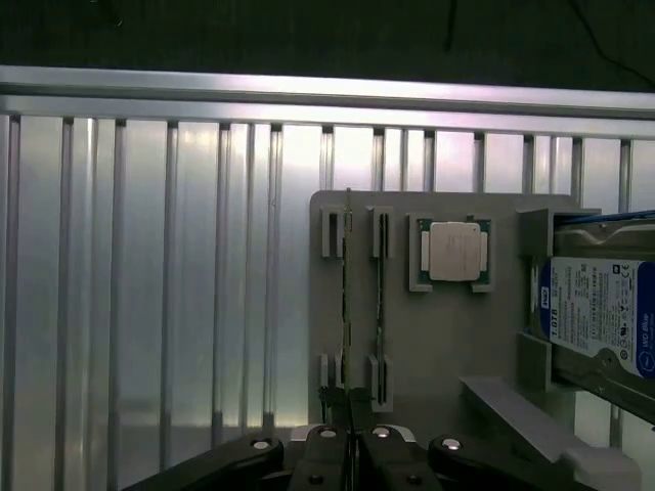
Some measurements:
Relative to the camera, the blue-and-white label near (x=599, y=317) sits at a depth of 0.23 meters.
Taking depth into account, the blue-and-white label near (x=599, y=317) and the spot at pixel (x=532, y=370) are 0.08 meters apart.
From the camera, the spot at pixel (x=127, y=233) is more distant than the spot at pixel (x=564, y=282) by 0.04 meters.
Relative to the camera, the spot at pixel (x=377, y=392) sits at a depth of 0.29 meters.
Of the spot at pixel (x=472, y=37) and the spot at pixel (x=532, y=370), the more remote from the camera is the spot at pixel (x=472, y=37).
